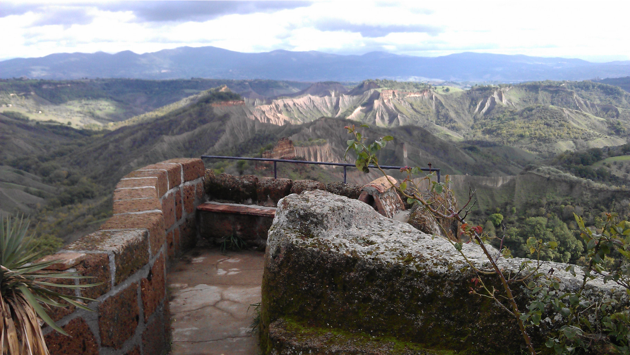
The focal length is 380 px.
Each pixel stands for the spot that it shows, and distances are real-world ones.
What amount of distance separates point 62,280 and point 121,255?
1.26 ft

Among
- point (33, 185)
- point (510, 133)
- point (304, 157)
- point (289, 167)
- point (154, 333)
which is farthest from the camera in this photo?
point (510, 133)

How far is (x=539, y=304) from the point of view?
4.29ft

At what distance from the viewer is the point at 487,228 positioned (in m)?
13.8

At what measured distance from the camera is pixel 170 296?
135 inches

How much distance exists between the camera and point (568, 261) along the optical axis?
2303 mm

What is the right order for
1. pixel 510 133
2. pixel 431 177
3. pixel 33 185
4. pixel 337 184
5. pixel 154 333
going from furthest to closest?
pixel 510 133, pixel 33 185, pixel 337 184, pixel 154 333, pixel 431 177

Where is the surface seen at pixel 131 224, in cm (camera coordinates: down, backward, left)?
(28, -229, 110)

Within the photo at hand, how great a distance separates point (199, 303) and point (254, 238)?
1.23 m

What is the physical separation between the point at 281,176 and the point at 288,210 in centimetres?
2466

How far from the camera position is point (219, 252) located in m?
4.45

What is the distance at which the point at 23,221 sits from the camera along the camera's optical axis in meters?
1.70

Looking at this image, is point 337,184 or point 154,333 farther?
point 337,184

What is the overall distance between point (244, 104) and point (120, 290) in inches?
3054

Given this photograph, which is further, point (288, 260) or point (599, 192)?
point (599, 192)

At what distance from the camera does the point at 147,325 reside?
224cm

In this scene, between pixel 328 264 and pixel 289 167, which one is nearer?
pixel 328 264

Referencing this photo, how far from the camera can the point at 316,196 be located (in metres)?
2.33

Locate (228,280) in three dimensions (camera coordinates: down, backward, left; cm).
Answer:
(102, -377, 86)

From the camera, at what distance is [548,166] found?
3434 centimetres

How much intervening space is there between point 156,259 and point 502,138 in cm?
8298

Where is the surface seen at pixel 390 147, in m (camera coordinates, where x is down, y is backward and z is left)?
(-4.13, -52.50, -10.43)

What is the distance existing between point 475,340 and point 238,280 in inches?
103
